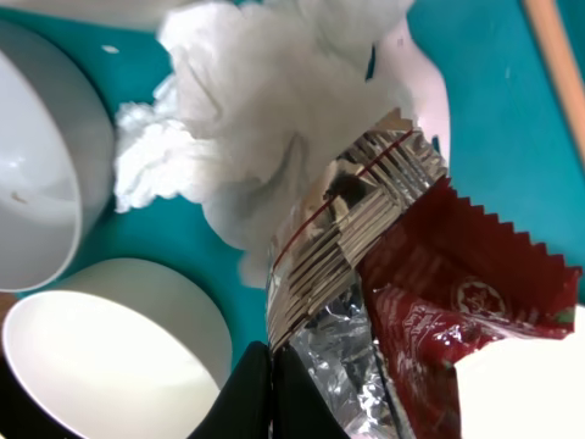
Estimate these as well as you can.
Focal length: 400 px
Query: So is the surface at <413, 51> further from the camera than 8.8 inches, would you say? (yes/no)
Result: no
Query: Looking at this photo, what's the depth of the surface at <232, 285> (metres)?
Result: About 0.206 metres.
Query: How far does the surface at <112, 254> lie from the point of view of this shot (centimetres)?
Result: 20.9 centimetres, roughly.
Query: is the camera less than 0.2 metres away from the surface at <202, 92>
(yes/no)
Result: yes
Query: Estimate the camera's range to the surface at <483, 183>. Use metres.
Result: Approximately 0.160 metres.
